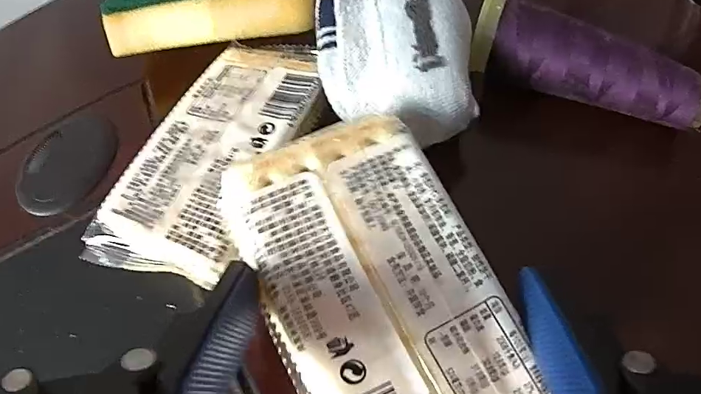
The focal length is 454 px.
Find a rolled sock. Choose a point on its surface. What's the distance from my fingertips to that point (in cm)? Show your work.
Where the fingertips would meet: at (383, 266), depth ≈ 13.1 cm
Rolled sock: at (397, 55), depth ≈ 15.4 cm
Forward = object depth - fingertip depth = 15.4 - 13.1 = 2.3 cm
Right of the fingertips ≈ 0.4 cm
Down from the fingertips ≈ -6.7 cm
Straight-line distance = √(forward² + right² + down²) = √(2.3² + 0.4² + (-6.7)²) = 7.1 cm
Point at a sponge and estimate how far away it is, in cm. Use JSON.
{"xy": [213, 3], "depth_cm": 18.6}
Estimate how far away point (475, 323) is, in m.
0.102
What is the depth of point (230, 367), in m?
0.086
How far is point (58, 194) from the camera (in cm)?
16.2
